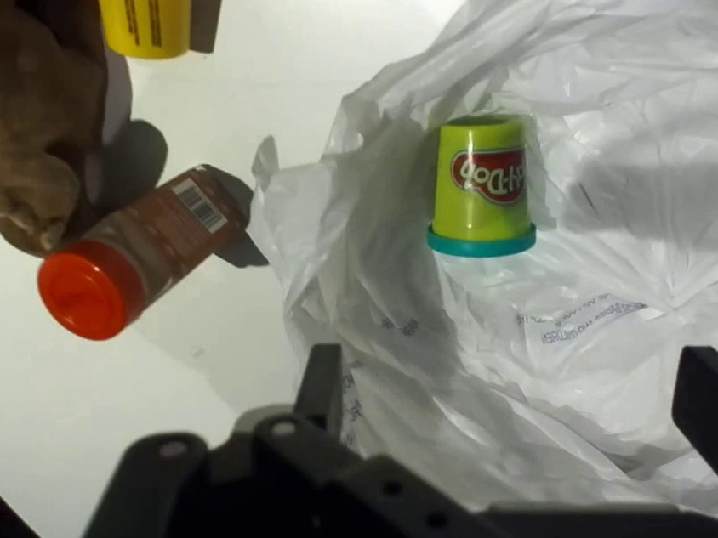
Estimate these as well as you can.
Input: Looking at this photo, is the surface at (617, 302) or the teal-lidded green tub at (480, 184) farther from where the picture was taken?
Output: The surface at (617, 302)
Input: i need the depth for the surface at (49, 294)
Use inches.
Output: 10.9 in
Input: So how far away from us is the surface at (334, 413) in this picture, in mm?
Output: 134 mm
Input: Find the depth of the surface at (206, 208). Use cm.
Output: 33.1 cm
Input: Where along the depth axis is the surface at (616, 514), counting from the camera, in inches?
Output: 3.7 in
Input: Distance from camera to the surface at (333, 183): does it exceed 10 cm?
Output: Yes
